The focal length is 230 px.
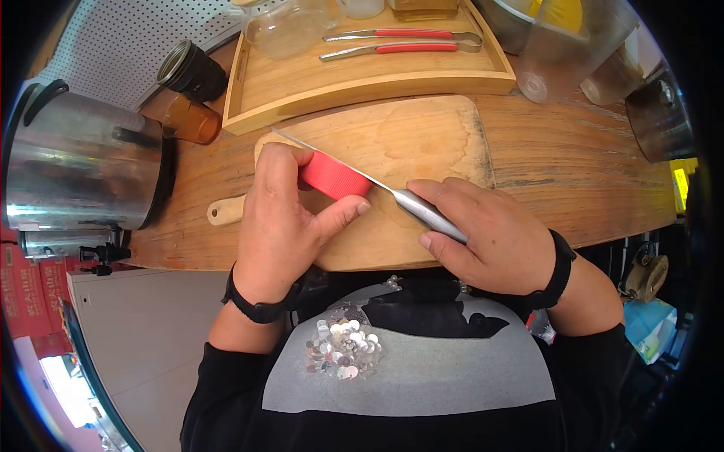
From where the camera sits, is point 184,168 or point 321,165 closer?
point 321,165

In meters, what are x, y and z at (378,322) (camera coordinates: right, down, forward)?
(0.026, 0.085, 0.192)

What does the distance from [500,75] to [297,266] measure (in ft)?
0.960

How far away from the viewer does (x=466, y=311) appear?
0.182 m

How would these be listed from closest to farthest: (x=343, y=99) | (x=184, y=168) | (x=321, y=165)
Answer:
(x=321, y=165) → (x=343, y=99) → (x=184, y=168)

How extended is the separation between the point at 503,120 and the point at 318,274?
0.281 meters

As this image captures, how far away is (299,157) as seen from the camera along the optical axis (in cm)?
17.6

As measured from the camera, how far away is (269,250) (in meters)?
0.170

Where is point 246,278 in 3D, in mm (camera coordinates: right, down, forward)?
(-89, 45, 183)

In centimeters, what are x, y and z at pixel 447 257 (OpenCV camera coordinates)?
(7.7, 2.4, 16.8)

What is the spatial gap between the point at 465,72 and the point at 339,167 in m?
0.179

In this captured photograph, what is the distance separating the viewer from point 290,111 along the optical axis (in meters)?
0.255

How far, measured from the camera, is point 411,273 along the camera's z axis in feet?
1.094

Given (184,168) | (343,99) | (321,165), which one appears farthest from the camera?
(184,168)

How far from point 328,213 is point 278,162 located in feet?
0.182

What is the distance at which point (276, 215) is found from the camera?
165 millimetres

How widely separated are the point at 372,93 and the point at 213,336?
0.369m

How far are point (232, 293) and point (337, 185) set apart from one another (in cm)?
14.1

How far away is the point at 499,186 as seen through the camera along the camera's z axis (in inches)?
8.60

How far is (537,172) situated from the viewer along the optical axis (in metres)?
0.204

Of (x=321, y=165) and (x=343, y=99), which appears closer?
(x=321, y=165)

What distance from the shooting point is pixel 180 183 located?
0.330m
